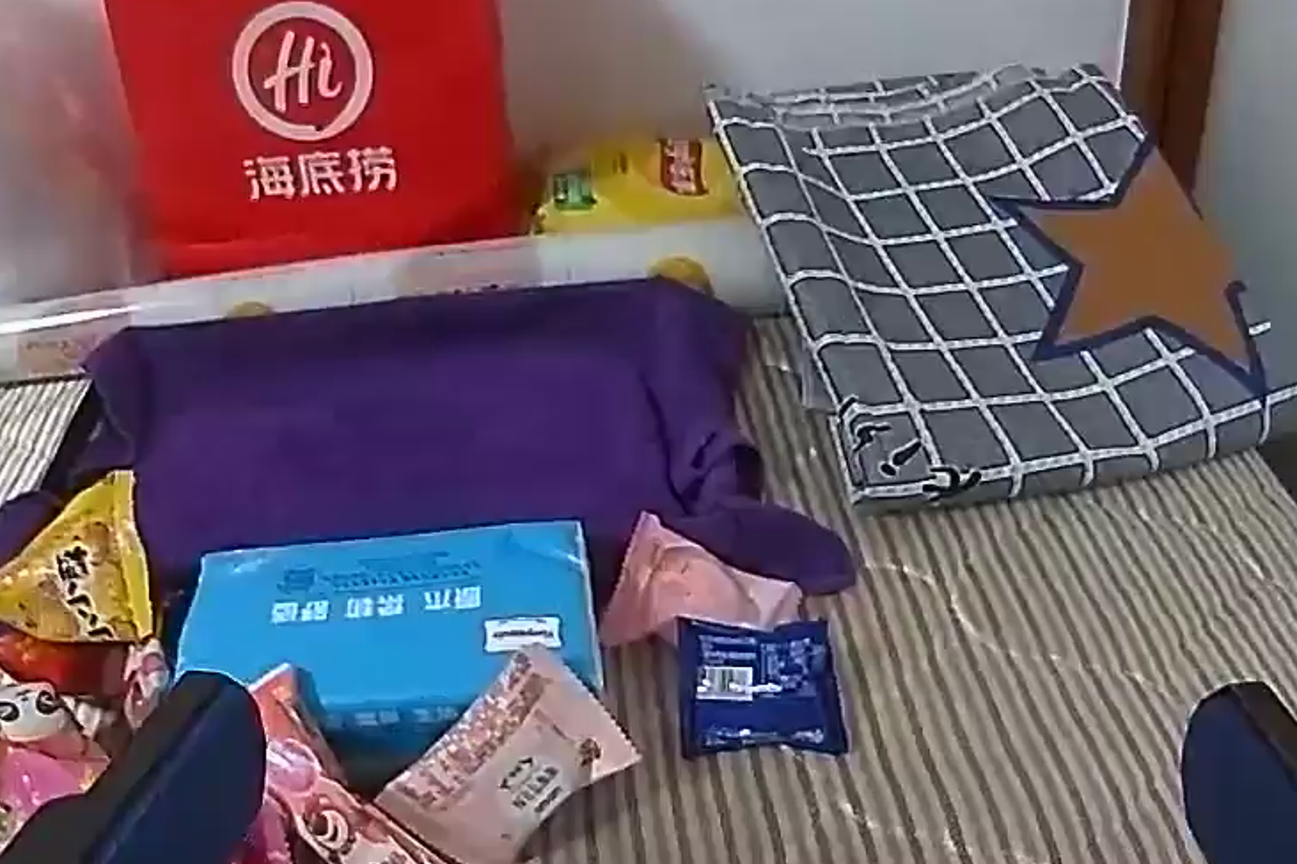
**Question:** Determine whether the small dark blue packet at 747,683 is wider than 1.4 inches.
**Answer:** Yes

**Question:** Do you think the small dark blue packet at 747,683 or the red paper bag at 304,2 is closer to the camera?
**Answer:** The small dark blue packet

